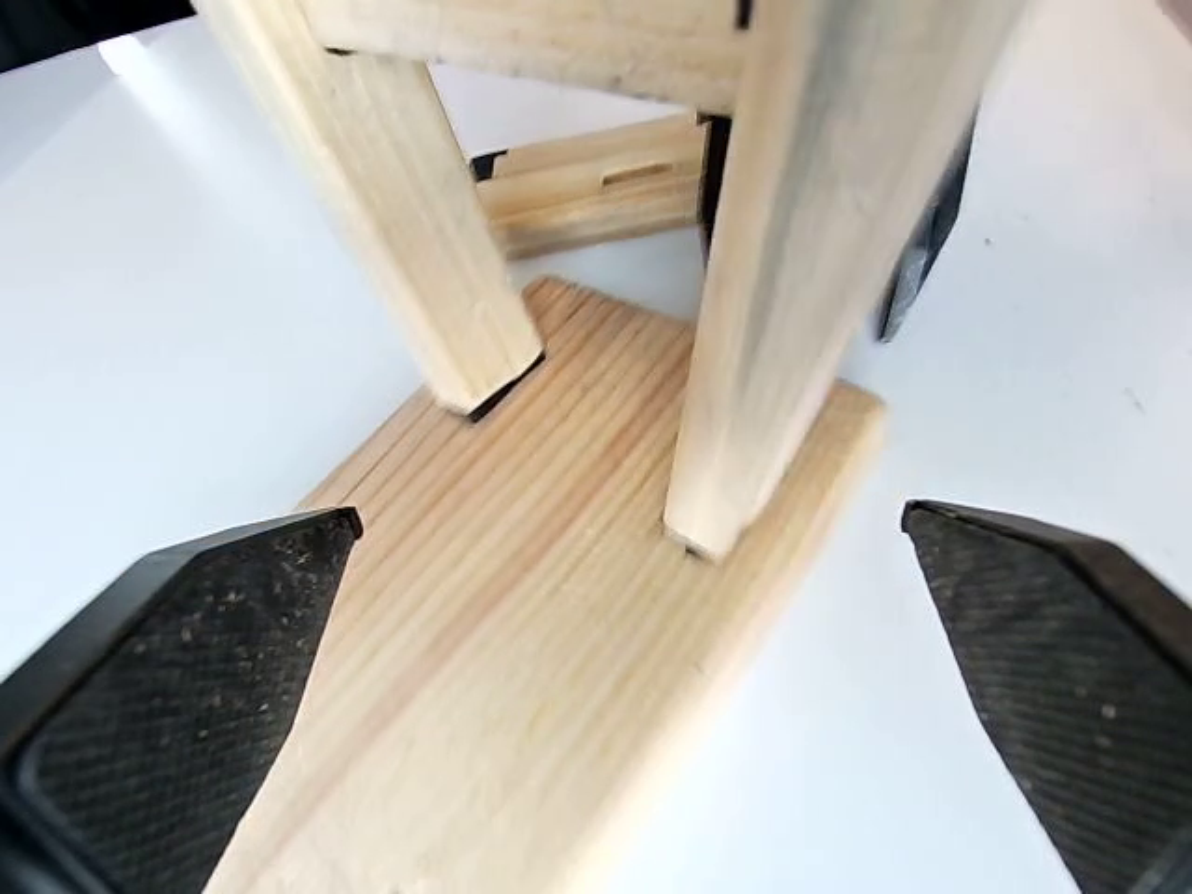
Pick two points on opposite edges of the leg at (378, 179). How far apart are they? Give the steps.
Actual size ≈ 3.6 cm
Edges: (331, 208), (451, 134)
Apparent size = √((451 - 331)² + (208 - 134)²) = 141 px
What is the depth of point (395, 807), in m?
0.136
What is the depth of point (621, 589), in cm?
15.1
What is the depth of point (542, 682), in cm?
14.3
